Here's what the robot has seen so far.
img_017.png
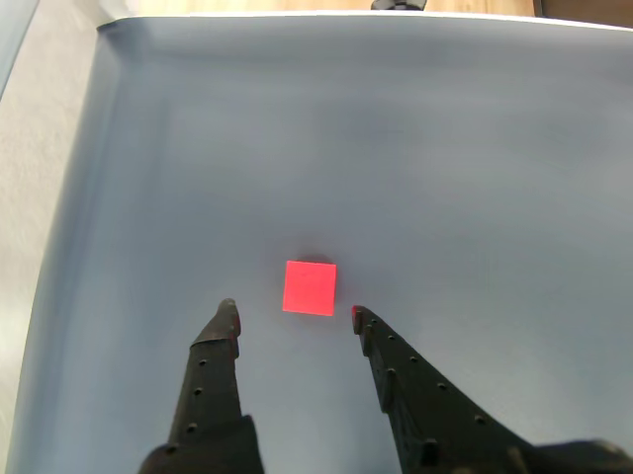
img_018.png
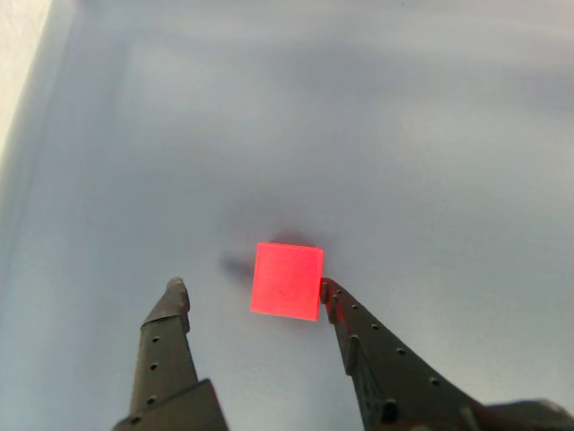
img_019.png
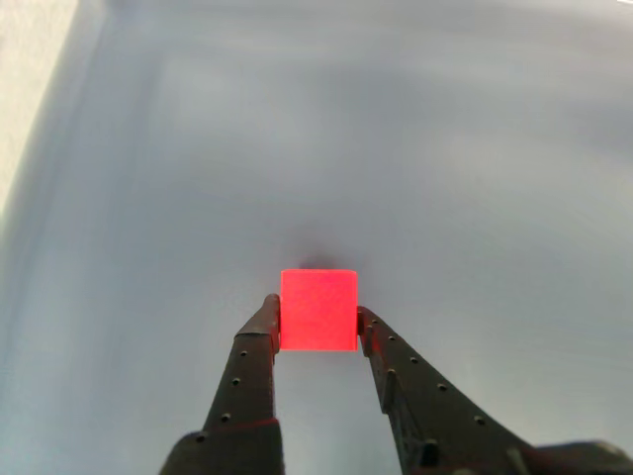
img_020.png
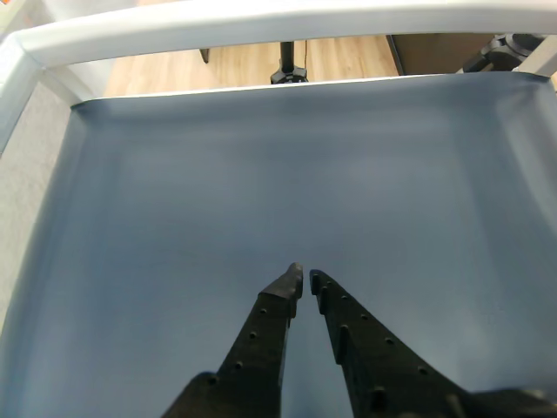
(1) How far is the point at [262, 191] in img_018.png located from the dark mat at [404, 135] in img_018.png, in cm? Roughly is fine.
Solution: 10 cm.
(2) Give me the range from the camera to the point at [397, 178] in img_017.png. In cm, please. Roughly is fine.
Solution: 18 cm.
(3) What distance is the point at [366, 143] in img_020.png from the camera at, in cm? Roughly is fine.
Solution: 18 cm.
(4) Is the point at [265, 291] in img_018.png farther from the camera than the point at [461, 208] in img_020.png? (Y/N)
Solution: N.
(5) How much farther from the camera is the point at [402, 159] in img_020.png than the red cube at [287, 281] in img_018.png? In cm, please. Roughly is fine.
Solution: 5 cm.
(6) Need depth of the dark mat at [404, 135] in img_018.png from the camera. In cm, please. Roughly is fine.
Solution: 15 cm.
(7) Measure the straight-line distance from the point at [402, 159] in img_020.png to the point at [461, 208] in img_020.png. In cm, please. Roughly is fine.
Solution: 5 cm.
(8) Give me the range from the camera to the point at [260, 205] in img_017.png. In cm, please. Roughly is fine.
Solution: 19 cm.
